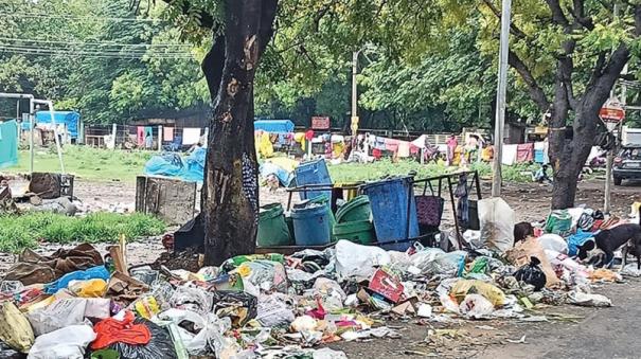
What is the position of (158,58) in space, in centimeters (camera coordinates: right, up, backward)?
(-996, 742, -4694)

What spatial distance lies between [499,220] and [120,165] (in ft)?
78.8

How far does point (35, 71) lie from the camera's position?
51.2 m

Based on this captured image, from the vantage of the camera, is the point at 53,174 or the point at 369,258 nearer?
the point at 369,258

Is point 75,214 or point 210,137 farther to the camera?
point 75,214

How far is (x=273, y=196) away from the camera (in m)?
22.6

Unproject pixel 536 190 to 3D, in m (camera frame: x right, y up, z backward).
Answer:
(6.93, -0.34, -24.50)

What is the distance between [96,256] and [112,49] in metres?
43.6

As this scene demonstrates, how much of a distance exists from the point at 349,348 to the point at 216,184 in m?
3.10

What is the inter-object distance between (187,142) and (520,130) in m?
18.5

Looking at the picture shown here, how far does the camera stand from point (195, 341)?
597cm

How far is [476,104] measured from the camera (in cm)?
3622

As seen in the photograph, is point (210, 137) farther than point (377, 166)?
No

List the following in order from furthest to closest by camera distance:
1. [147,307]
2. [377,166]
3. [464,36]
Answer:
[377,166] → [464,36] → [147,307]

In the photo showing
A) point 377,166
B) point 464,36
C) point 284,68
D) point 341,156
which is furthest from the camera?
point 341,156

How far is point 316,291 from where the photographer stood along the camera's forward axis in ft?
26.3

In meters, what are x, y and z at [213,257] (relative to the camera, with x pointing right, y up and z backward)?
(-1.28, -0.94, -9.13)

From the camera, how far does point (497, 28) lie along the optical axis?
670 inches

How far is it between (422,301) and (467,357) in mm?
1794

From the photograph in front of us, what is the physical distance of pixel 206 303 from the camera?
670cm

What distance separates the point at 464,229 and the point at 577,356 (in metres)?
5.16

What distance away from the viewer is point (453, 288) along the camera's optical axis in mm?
8438

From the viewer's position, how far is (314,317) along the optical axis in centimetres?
725
